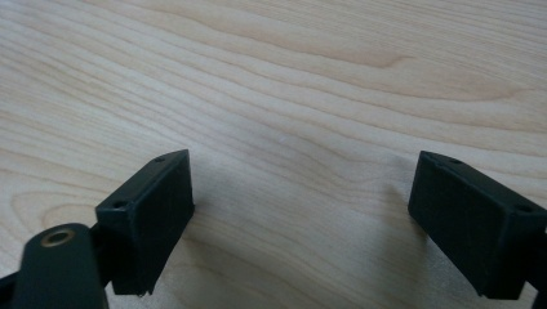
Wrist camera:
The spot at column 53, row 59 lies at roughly 138mm from the camera.
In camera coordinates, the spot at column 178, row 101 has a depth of 125mm.
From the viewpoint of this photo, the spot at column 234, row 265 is 92mm away.
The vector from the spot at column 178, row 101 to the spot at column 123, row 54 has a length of 44mm.
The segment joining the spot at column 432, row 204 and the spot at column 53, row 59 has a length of 176mm.
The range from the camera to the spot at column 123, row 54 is 139mm.
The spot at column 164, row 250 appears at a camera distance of 71mm.
